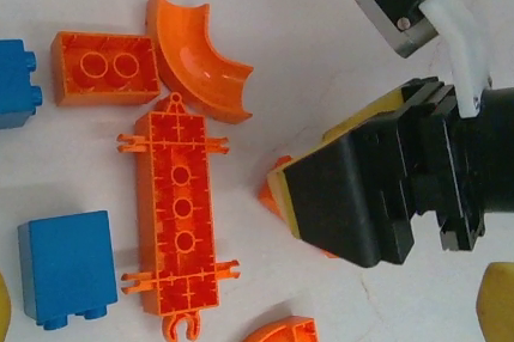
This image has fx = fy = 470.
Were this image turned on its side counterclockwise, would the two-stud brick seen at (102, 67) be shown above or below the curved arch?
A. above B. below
B
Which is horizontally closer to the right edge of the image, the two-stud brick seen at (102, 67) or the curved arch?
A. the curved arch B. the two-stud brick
A
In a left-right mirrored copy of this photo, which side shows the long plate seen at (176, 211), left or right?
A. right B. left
A
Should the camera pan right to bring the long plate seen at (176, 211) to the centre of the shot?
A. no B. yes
A
